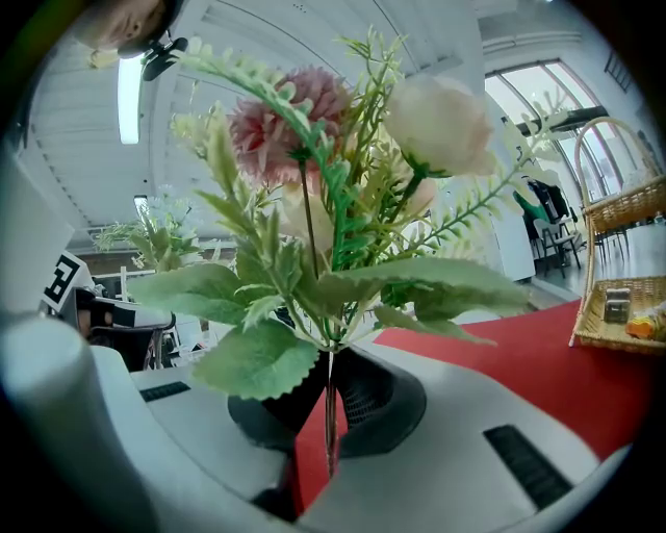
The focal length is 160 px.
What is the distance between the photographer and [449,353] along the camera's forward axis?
0.278m

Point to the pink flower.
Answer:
(323, 97)
